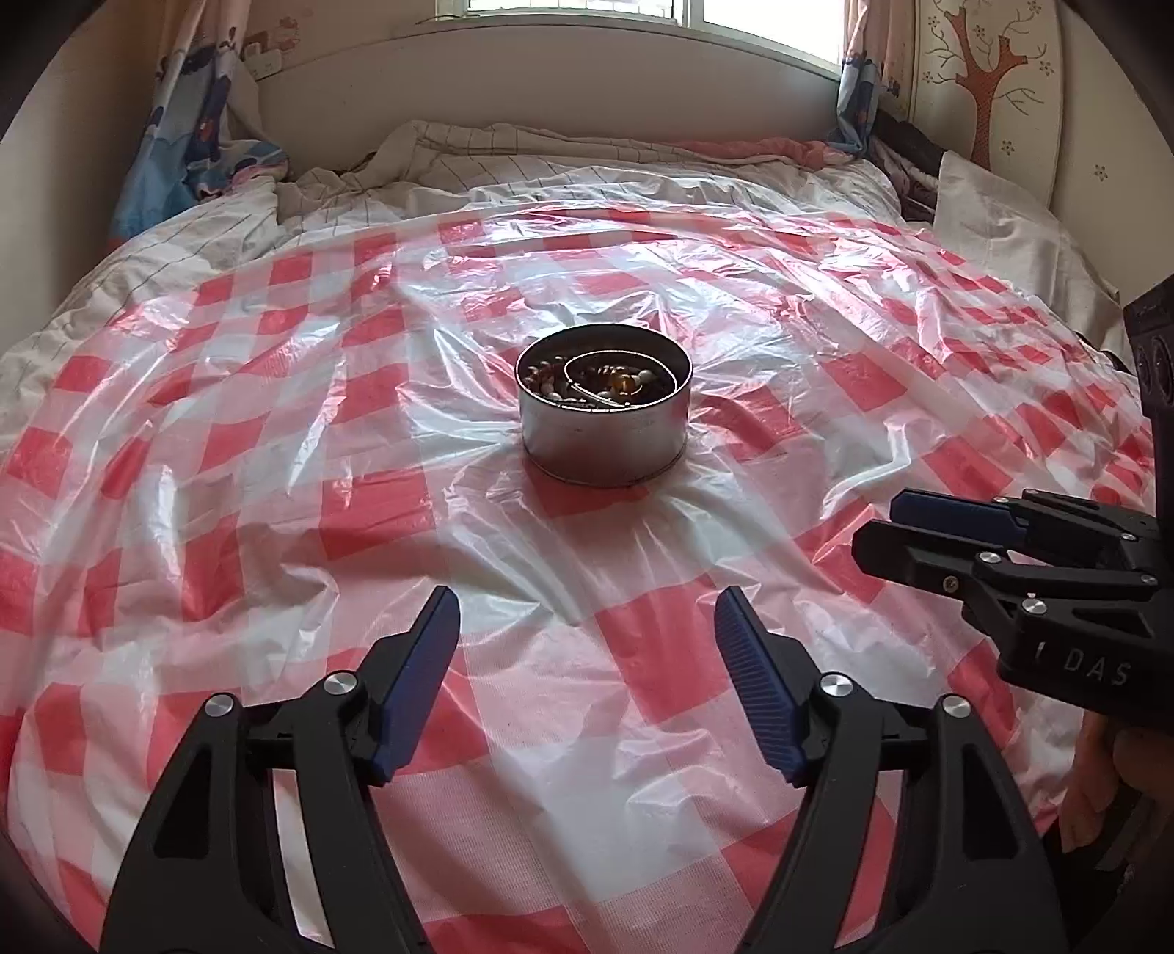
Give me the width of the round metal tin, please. 0.088 metres
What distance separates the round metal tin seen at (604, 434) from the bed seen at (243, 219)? 0.726 metres
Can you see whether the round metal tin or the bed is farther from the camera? The bed
